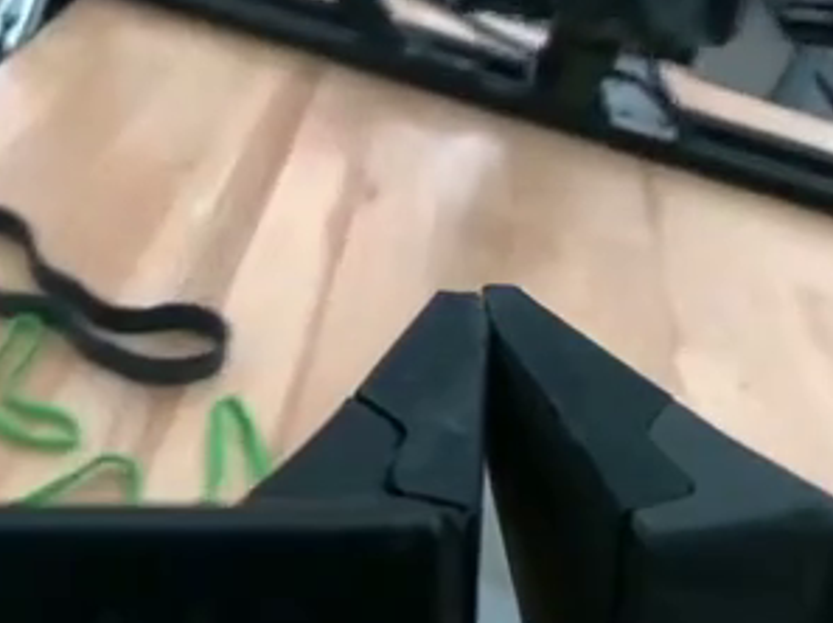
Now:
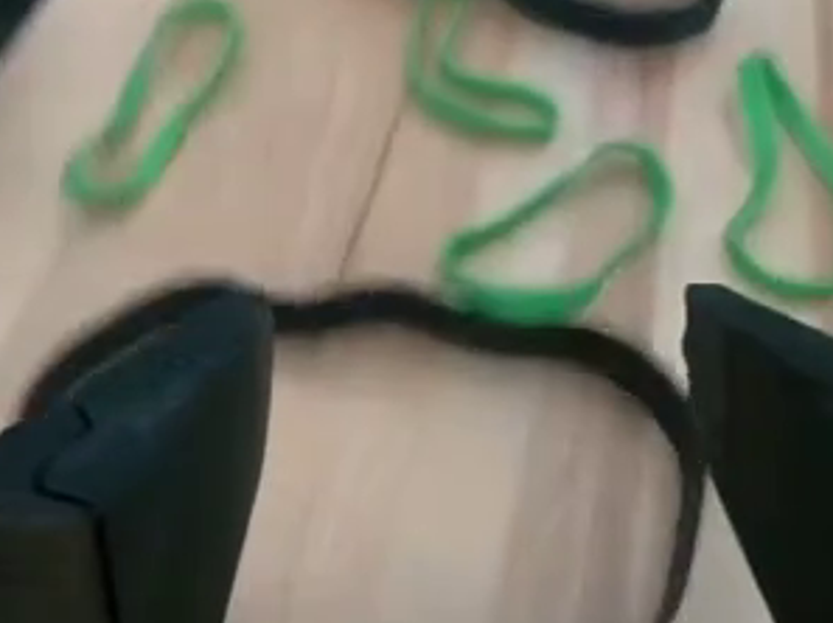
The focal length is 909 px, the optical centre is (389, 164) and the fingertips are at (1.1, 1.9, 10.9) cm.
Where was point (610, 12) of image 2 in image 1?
[140, 357]
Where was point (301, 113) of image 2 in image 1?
out of view
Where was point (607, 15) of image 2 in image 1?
[137, 359]
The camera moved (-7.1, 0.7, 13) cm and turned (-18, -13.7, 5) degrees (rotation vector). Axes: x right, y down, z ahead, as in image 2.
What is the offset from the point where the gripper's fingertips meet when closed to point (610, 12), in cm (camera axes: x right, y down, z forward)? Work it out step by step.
Same point in image 1: (140, 357)
Lens distortion: small
Corrected for the turn = (140, 357) rotated by (18, 13.7, -5) degrees = (372, 76)
Disparity in x = 372 - 610 = -238 px
Pixels from centre = 372 - 389 = -17 px
Depth = (focal length * move right - pixels from centre * move ahead) / disparity = (909 * (-7.1) - (-17) * 13) / (-238) = (-6453.9 - (-221)) / (-238) = -6232.9 / (-238) = 26.2 cm
Right of the camera = (x - centre x) * depth / focal length = (610 - 389) * 26.2 / 909 = 6.4 cm
Down from the camera = (y - centre y) * depth / focal length = (12 - 164) * 26.2 / 909 = -4.4 cm
From the fingertips = (right, down, depth) - fingertips = (6.4, -4.4, 26.2) - (1.1, 1.9, 10.9) = (5.3, -6.3, 15.3) cm
Is that point where the fingertips would close? no
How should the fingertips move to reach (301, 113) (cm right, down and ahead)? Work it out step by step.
Same point in image 1: out of view, so can't triangulate
Depth ≈ 23.9 cm
Right of the camera = (x - centre x) * depth / focal length = (301 - 389) * 23.9 / 909 = -2.3 cm
Down from the camera = (y - centre y) * depth / focal length = (113 - 164) * 23.9 / 909 = -1.3 cm
From the fingertips = (right, down, depth) - fingertips = (-2.3, -1.3, 23.9) - (1.1, 1.9, 10.9) = (-3.4, -3.2, 13.0) cm
Is that point where the fingertips would close? no
